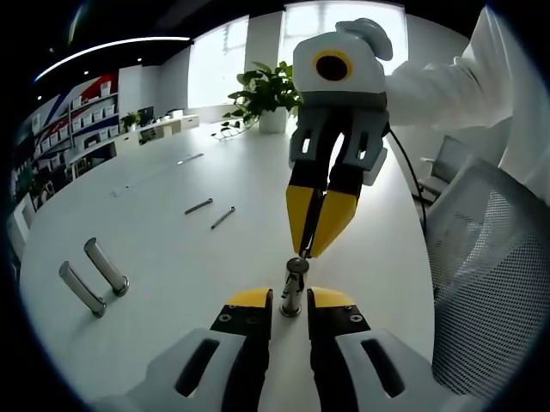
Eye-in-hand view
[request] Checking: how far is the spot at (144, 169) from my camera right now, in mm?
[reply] 398 millimetres
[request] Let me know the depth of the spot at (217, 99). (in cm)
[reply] 283.3 centimetres
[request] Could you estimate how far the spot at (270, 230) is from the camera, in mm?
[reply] 228 millimetres
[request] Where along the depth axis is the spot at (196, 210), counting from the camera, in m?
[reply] 0.252 metres
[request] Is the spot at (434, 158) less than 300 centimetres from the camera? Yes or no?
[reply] yes
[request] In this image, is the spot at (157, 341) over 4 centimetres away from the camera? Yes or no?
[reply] yes
